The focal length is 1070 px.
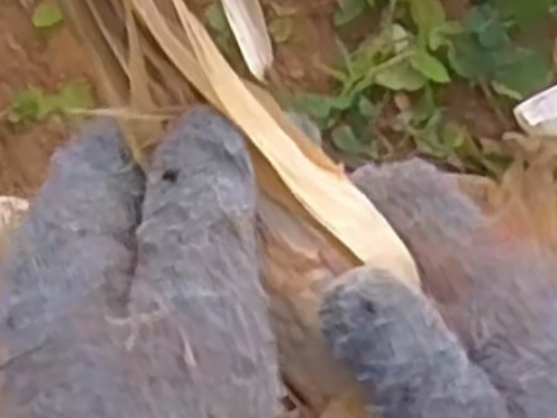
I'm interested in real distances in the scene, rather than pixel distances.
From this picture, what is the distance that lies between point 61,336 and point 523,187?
538 millimetres

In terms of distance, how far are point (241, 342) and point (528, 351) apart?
0.270ft

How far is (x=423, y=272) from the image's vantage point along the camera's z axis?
30.6 centimetres

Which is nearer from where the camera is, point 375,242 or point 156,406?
point 156,406

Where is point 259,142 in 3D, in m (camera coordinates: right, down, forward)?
(-0.005, -0.017, 0.278)

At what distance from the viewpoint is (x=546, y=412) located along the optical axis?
27.7 cm

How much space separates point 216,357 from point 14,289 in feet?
0.18

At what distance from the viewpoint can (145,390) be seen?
0.789 feet

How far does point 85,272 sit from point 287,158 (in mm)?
61

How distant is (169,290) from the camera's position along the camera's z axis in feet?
0.83

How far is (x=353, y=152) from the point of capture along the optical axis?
0.79 m

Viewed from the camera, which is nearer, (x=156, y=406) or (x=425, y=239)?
(x=156, y=406)

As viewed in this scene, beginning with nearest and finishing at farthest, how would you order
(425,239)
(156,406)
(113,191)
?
1. (156,406)
2. (113,191)
3. (425,239)

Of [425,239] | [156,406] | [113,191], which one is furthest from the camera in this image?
[425,239]

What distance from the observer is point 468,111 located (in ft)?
2.64

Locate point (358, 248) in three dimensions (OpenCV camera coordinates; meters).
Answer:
(0.021, 0.011, 0.287)

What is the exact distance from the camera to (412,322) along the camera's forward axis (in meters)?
0.28

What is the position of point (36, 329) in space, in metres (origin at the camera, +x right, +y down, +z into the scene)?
(-0.057, 0.029, 0.253)

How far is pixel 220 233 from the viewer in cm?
26.1

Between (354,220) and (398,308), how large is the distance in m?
0.03

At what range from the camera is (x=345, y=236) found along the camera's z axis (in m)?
0.29

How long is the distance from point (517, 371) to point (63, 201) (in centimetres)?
12.6
